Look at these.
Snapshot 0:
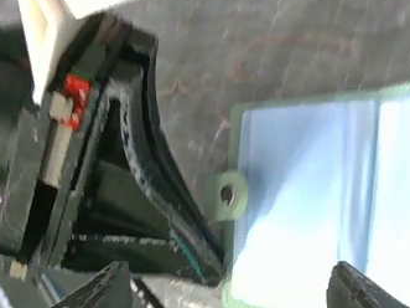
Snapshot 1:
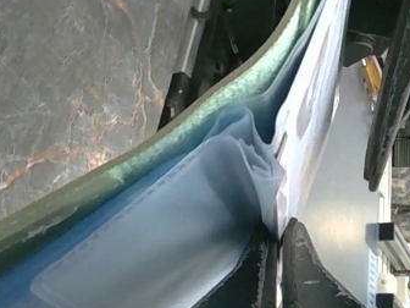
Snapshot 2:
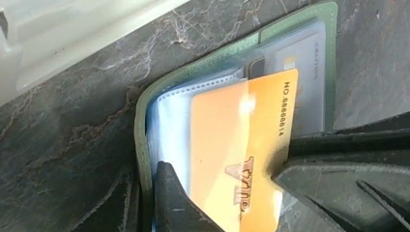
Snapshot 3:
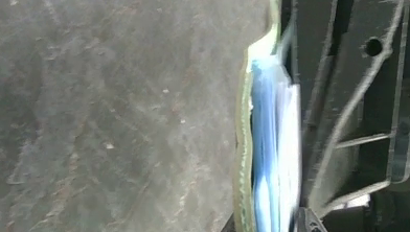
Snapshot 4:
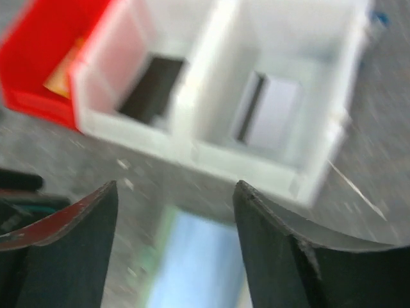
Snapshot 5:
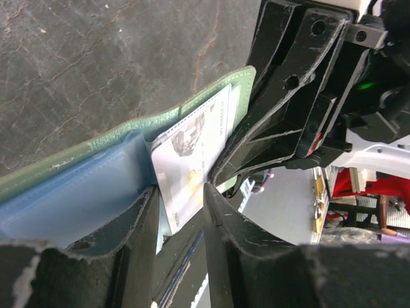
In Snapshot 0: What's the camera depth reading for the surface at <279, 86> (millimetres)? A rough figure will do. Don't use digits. two hundred sixty-three millimetres
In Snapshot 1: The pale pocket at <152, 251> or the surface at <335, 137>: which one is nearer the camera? the pale pocket at <152, 251>
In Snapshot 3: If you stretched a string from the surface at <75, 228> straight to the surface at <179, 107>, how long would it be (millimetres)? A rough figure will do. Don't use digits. one hundred twenty-five millimetres
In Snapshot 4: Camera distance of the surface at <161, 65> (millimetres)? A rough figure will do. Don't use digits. three hundred forty-seven millimetres
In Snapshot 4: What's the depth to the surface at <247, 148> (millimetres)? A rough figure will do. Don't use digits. two hundred ninety millimetres
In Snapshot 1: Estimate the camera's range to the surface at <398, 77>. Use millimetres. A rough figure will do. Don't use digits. one hundred fifty-two millimetres
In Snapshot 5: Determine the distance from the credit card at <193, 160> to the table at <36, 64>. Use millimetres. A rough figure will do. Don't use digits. one hundred fifty-two millimetres
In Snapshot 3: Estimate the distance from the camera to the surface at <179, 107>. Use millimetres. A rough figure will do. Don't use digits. three hundred ten millimetres
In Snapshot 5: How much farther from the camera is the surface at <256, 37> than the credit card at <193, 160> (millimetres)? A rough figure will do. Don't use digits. thirty-three millimetres
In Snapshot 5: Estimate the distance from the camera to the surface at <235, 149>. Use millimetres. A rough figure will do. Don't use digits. one hundred seventy-seven millimetres
